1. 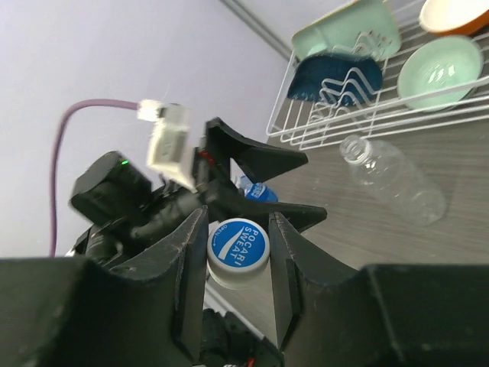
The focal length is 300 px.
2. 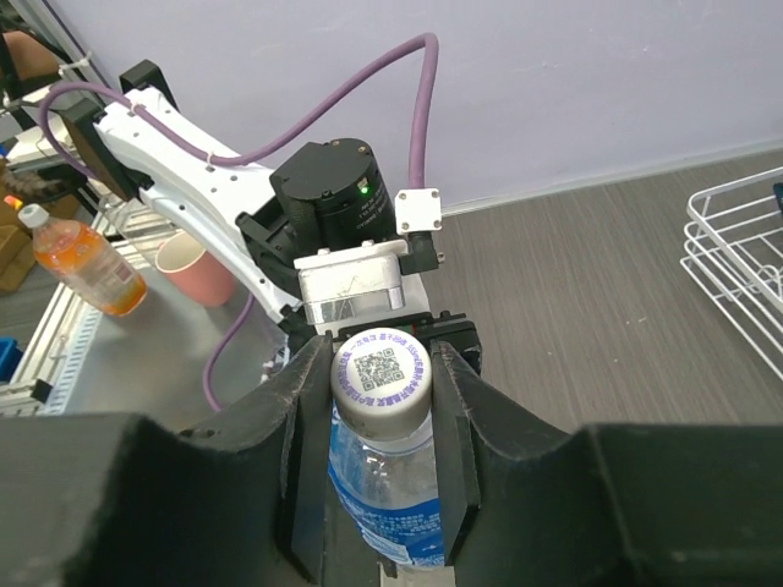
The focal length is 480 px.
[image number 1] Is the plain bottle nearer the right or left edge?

right

